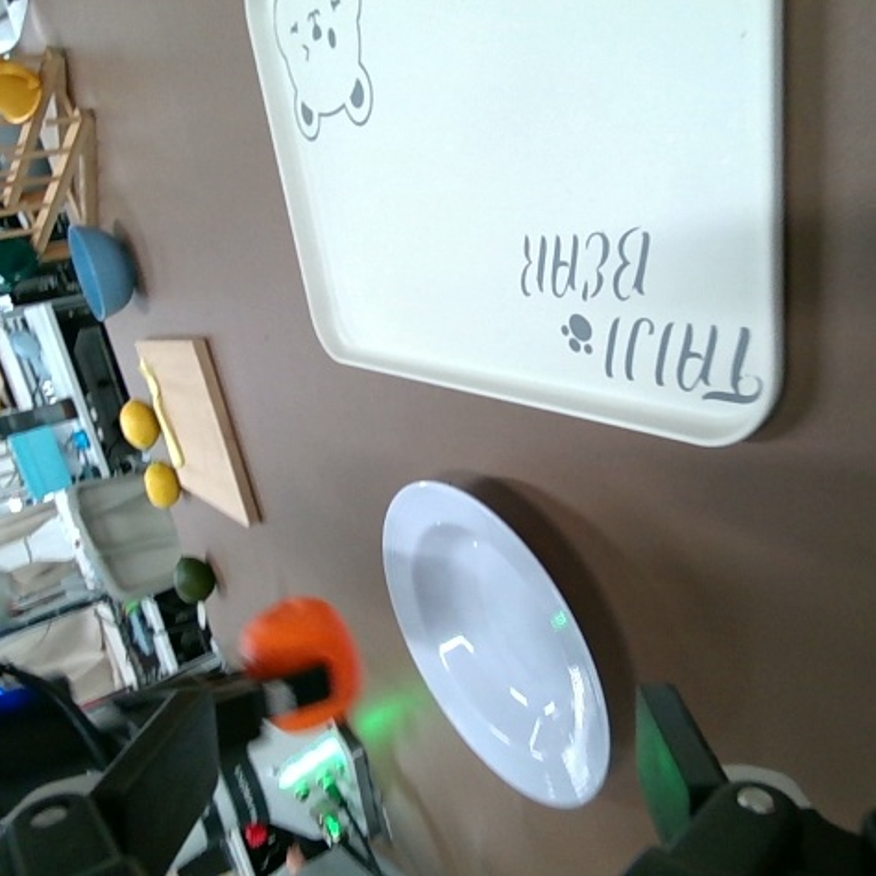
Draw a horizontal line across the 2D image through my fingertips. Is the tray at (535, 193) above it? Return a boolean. True.
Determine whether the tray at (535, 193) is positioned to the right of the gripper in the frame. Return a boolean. True
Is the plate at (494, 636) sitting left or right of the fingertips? Right.
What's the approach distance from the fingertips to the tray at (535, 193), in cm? 18.8 cm.
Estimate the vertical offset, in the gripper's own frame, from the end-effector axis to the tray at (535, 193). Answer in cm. 15.2 cm up.
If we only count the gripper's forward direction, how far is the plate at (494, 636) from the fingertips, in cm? 31.2 cm.
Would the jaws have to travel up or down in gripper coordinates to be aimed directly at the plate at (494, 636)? Down.
